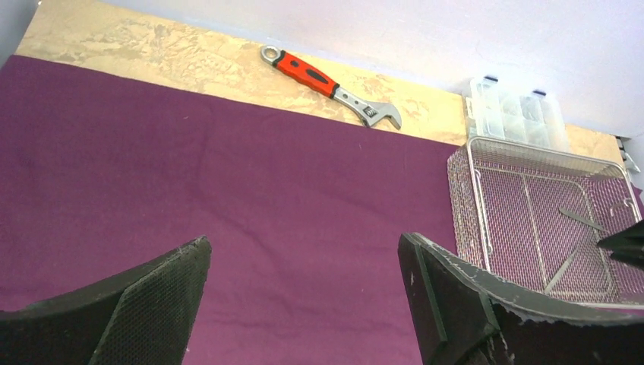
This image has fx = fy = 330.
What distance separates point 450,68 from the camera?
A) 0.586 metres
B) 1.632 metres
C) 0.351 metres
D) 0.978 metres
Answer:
A
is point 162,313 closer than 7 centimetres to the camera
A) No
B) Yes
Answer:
A
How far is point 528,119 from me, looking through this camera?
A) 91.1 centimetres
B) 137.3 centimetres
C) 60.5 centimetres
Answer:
C
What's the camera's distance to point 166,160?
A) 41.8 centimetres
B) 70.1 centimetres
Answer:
A
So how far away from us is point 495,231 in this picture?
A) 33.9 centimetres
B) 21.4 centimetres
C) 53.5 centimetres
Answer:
C
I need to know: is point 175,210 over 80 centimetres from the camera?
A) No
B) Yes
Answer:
A
